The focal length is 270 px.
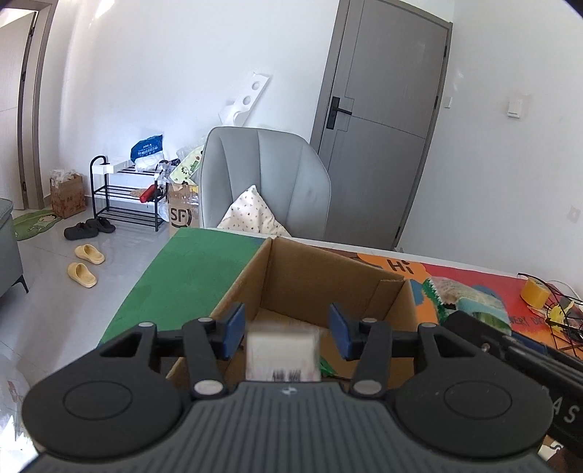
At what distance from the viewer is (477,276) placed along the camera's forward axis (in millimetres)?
518

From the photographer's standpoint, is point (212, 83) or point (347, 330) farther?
point (212, 83)

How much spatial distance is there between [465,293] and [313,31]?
1.88 metres

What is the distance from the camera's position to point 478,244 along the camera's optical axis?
112.4cm

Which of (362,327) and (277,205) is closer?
(362,327)

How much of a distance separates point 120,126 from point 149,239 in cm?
92.5

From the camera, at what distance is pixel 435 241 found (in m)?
1.54

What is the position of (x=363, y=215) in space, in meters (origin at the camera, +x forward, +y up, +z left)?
(1.977, 0.215, -0.568)

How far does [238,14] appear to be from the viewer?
129.6 centimetres

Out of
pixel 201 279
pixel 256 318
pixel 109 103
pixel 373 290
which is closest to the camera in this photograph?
pixel 373 290

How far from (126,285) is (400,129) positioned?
2.00m

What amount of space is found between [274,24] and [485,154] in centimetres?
150.6

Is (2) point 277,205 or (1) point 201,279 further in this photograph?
(2) point 277,205

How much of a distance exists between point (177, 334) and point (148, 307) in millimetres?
230

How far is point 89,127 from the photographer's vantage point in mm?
1607

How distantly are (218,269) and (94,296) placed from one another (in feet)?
3.92

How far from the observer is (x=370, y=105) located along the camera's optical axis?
1.60 meters

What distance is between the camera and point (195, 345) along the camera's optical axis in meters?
0.08

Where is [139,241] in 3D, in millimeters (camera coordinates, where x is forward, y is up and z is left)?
(1650, 19, 1014)

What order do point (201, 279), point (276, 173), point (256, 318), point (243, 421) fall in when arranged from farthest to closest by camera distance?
point (276, 173), point (201, 279), point (256, 318), point (243, 421)

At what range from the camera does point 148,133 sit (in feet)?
5.50

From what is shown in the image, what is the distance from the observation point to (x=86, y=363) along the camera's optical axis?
56 millimetres

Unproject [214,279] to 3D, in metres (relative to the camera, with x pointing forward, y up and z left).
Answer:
(0.360, -0.049, 0.101)
